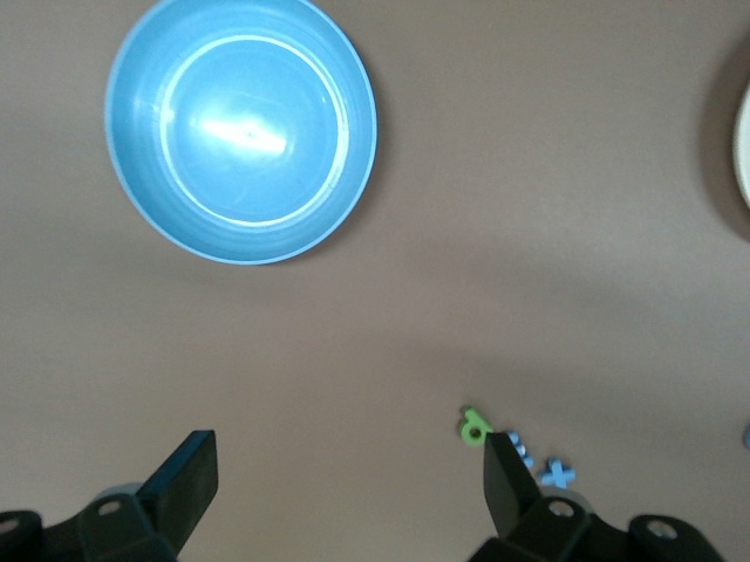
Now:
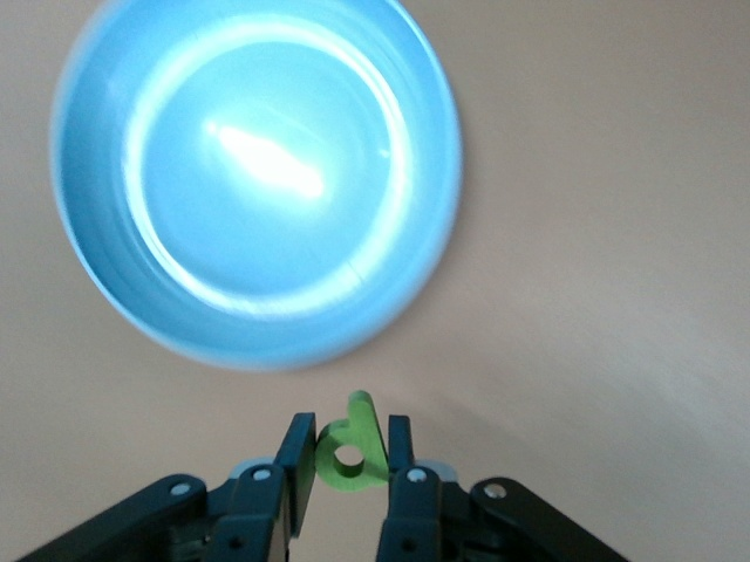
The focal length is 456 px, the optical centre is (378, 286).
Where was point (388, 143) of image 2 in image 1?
[329, 96]
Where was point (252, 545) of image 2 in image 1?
on the gripper
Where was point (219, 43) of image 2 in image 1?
[197, 56]
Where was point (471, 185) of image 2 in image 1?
[388, 109]
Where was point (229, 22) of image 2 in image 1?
[200, 40]
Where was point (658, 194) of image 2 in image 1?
[507, 85]
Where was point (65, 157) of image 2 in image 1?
[121, 159]
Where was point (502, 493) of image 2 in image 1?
on the gripper
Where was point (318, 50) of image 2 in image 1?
[264, 44]
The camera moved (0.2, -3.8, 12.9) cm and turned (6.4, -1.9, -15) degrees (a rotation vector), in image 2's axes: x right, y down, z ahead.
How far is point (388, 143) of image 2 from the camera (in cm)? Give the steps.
Match in image 1: (329, 96)
Lens distortion: small
With the camera's turn undone = (329, 96) rotated by (-6.4, 1.9, 15) degrees = (388, 149)
Parallax in y = 149 - 143 = 6 px, too small to triangulate
Estimated depth ≈ 22.8 cm
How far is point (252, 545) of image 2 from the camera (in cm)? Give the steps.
Match in image 1: it moves with the camera, so can't triangulate
Estimated depth ≈ 8.5 cm
